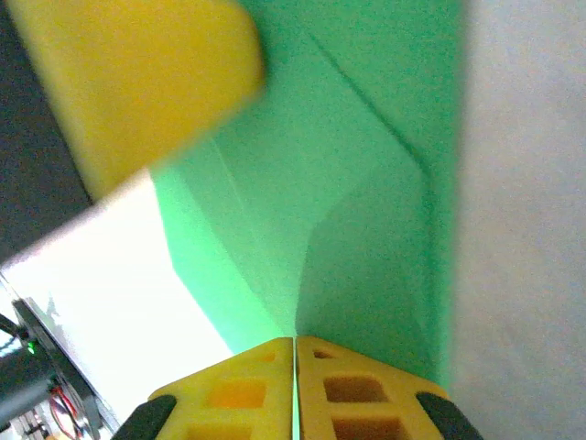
**Question:** How far is pixel 398,253 from where the picture was taken?
**Answer:** 2.6in.

**Question:** Which has the larger distance to the camera, pixel 311,235 or pixel 55,390?
**Answer:** Pixel 55,390.

**Question:** Is pixel 499,362 nearer the camera than pixel 123,321 is? Answer yes or no.
**Answer:** Yes.

**Question:** Estimate how far from the lens pixel 199,297 is.
**Answer:** 4.9in.

**Question:** Estimate the camera's range to pixel 440,382.
**Answer:** 2.7in.

**Question:** Estimate the true distance between pixel 123,321 and pixel 398,253.
**Answer:** 6.8in.

